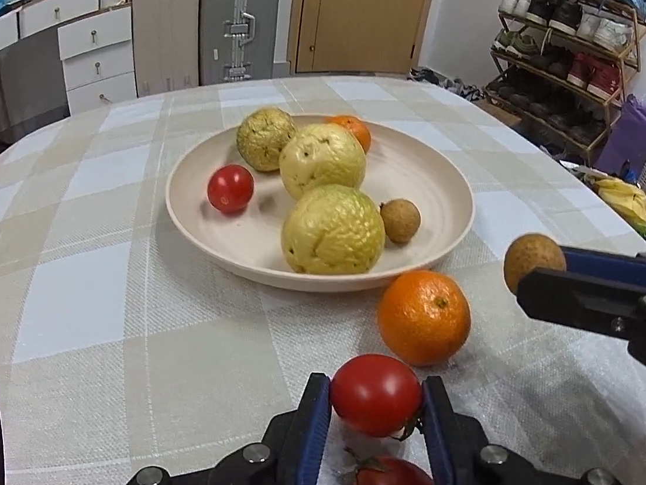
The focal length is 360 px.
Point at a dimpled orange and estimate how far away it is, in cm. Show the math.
Position in the image: (423, 317)
Edge pixels: (391, 284), (457, 350)
Span in pixels = sqrt((457 - 391)**2 + (350 - 284)**2) = 93 px
Physical span ~ 4.1 cm
Distance = focal length * physical span / span in pixels = 360 * 4.1 / 93 = 15.9 cm
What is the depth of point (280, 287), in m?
0.194
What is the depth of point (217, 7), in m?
1.311
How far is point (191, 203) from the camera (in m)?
0.238
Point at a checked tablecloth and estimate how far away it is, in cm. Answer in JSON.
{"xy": [92, 335], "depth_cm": 16.4}
